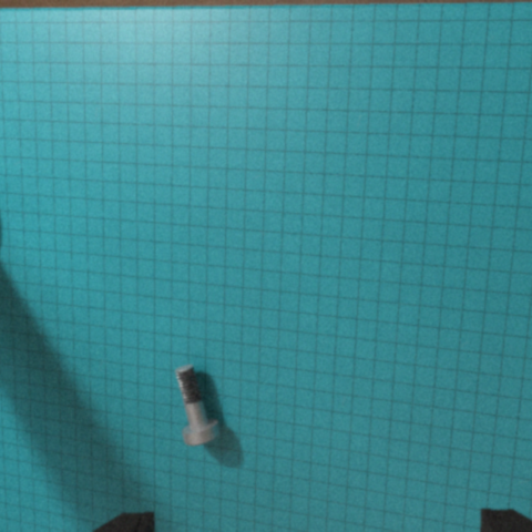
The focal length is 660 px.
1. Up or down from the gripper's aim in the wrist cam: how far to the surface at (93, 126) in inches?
up by 3.9 in
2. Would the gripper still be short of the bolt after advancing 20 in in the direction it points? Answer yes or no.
no
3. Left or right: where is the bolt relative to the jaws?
left
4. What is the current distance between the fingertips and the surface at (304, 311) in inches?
9.8 in
